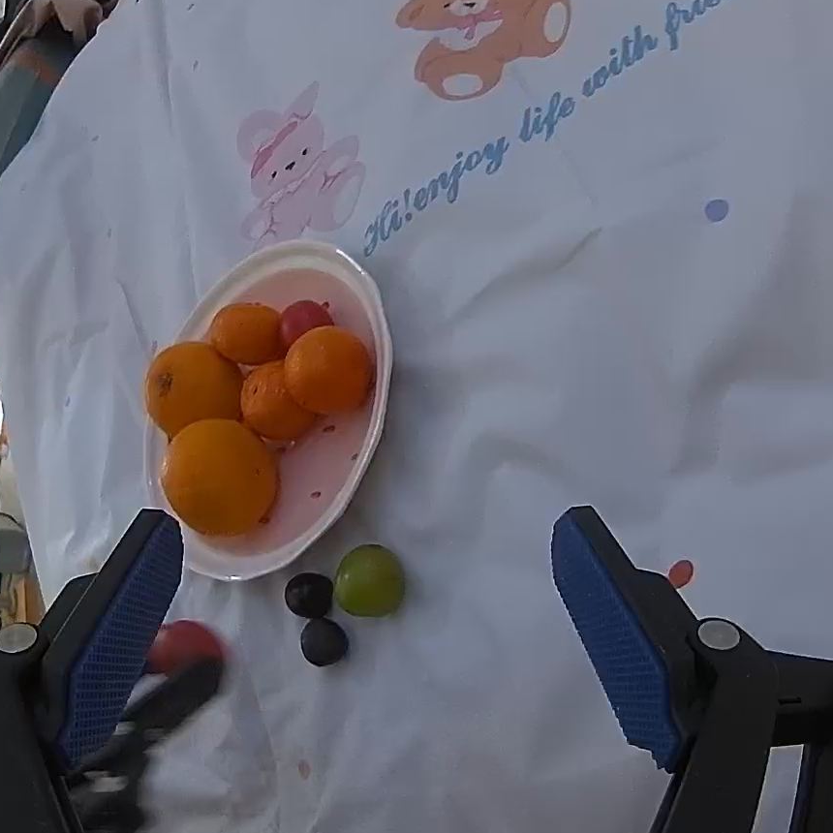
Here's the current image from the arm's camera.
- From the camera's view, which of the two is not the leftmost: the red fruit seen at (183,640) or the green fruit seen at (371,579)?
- The green fruit.
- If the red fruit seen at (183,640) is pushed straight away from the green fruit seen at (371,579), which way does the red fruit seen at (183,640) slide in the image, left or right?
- Left.
